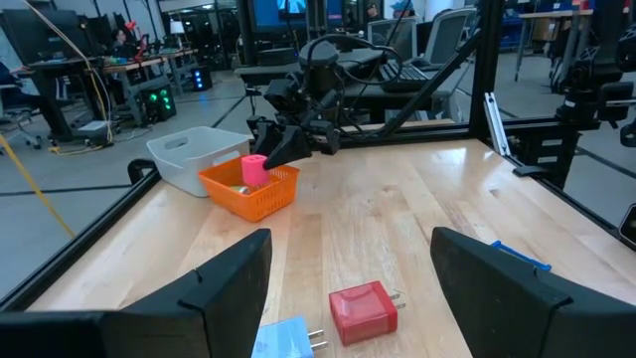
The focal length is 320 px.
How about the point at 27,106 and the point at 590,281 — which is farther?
the point at 27,106

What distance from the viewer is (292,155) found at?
1.674ft

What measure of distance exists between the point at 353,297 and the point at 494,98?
0.60 metres

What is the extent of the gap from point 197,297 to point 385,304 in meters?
0.27

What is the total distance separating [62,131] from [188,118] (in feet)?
4.53

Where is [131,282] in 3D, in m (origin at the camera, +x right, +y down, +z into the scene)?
(-0.237, 0.126, 0.400)

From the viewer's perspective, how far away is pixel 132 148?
11.815 feet

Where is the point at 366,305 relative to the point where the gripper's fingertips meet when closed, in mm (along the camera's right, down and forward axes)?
(33, 98, 194)

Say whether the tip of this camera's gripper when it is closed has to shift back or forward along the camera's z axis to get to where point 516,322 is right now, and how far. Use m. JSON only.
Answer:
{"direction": "back", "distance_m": 0.043}

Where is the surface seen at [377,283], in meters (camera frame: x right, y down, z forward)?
(0.058, 0.104, 0.328)

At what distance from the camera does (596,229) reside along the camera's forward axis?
0.42 meters

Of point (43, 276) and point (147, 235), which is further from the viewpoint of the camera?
point (147, 235)

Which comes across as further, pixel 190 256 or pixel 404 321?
pixel 190 256

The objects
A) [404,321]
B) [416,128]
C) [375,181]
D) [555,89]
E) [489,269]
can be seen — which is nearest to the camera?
[489,269]

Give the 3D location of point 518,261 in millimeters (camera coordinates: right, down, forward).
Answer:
(48, 19, 78)

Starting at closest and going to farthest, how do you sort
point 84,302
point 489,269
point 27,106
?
point 489,269 < point 84,302 < point 27,106

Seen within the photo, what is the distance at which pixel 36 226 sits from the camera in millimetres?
2194

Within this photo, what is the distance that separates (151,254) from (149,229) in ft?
0.24

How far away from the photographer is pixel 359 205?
52.4 cm

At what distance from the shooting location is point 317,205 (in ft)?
1.76

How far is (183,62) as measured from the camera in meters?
5.34

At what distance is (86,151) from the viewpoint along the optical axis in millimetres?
3624

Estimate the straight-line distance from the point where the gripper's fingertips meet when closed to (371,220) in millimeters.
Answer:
380

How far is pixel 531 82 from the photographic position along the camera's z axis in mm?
4444

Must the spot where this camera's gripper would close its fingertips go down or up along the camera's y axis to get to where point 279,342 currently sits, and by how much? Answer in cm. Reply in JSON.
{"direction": "down", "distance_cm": 12.0}

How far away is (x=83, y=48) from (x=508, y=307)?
484.7 centimetres

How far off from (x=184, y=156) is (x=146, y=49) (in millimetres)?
4810
